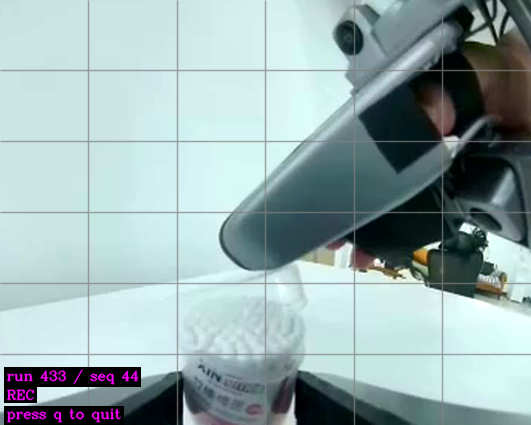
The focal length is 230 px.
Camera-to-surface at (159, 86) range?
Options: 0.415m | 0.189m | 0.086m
0.415m
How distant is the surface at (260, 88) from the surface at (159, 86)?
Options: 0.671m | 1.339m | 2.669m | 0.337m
0.337m
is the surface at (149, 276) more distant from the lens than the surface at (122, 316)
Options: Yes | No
Yes
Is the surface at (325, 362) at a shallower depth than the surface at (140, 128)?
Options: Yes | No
Yes
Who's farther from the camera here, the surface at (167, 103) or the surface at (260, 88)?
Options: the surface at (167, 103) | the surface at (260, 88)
the surface at (260, 88)
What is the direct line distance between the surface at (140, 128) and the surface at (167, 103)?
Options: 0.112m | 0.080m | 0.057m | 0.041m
0.080m
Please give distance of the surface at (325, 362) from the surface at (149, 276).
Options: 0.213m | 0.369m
0.369m
